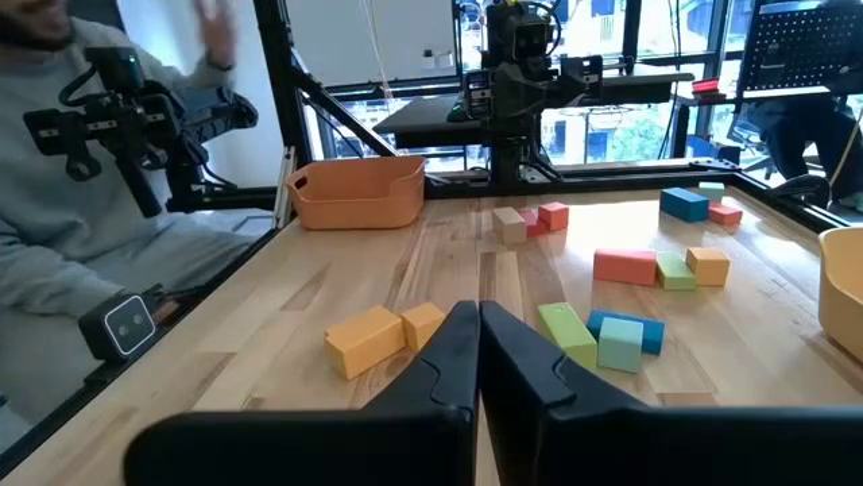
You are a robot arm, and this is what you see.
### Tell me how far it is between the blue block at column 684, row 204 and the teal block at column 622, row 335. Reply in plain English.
The segment joining the blue block at column 684, row 204 and the teal block at column 622, row 335 has a length of 341 mm.

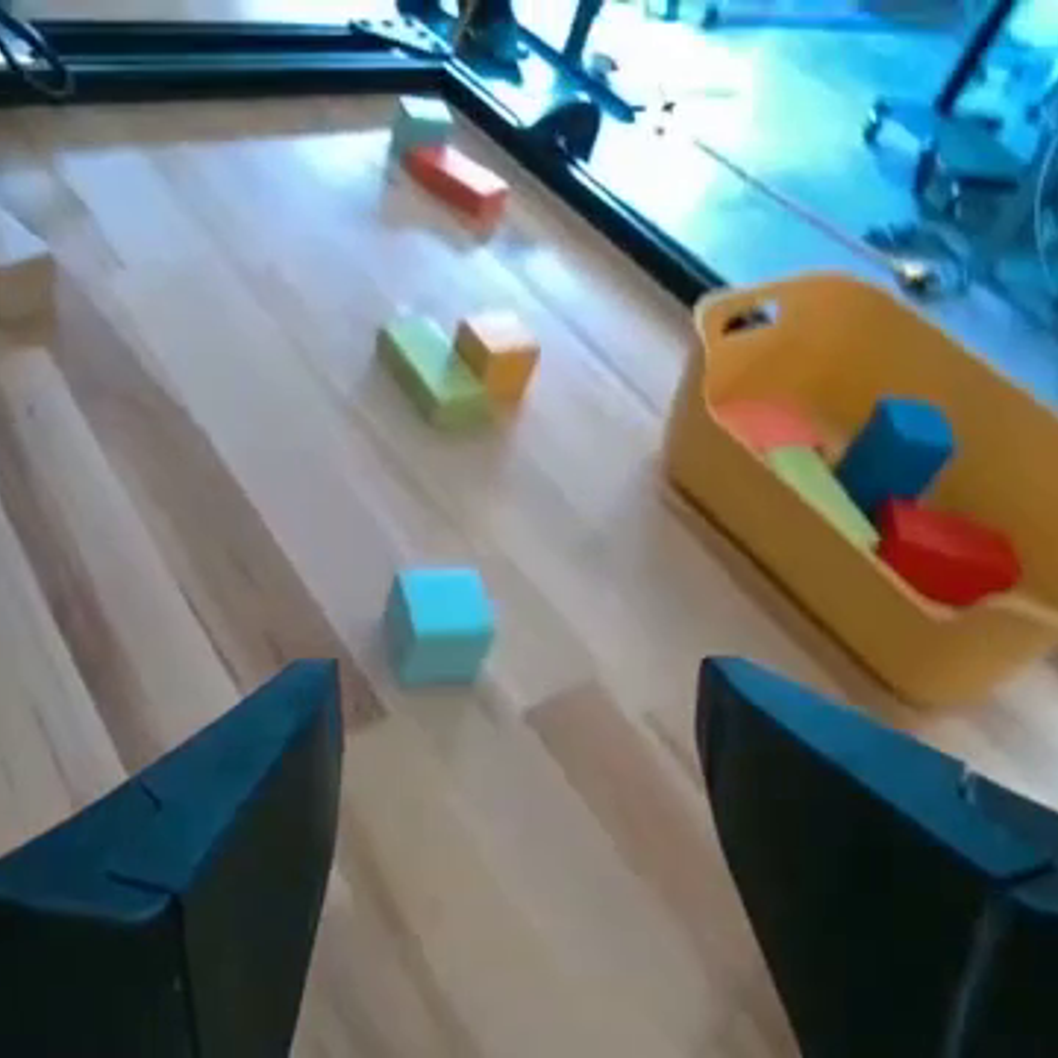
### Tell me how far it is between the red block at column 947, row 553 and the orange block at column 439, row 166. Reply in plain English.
The segment joining the red block at column 947, row 553 and the orange block at column 439, row 166 has a length of 372 mm.

